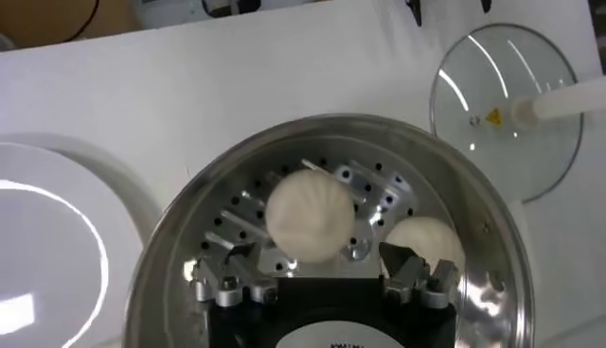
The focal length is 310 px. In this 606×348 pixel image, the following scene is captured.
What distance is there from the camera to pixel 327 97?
1.447ft

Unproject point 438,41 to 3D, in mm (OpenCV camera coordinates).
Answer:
(206, -209, 480)

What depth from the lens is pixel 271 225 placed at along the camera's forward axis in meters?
0.246

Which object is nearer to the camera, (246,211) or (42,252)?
(246,211)

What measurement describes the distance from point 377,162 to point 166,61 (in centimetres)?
30.1

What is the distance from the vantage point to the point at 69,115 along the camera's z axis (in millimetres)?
374

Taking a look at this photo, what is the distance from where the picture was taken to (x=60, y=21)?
0.966m

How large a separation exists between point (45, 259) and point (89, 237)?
0.055 m

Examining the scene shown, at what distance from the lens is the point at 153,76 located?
0.394 m

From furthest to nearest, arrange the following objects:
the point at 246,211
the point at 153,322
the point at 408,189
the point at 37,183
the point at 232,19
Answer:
1. the point at 232,19
2. the point at 37,183
3. the point at 408,189
4. the point at 246,211
5. the point at 153,322

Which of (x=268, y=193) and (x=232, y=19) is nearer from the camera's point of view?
(x=268, y=193)

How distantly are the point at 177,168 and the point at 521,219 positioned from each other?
0.539 metres

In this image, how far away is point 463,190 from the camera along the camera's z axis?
26.2cm

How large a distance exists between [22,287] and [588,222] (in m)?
0.845

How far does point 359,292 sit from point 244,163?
0.486 ft

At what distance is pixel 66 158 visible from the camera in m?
0.351

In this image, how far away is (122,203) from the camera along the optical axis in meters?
0.362

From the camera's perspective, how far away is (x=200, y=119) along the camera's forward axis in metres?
0.405

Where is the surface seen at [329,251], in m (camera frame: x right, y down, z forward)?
(0.018, 0.059, 0.243)

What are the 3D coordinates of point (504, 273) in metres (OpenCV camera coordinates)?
(0.165, 0.082, 0.256)

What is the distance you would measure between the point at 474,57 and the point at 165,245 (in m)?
0.516

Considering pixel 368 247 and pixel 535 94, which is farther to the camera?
pixel 535 94

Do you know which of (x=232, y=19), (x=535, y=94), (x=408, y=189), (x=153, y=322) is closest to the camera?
(x=153, y=322)
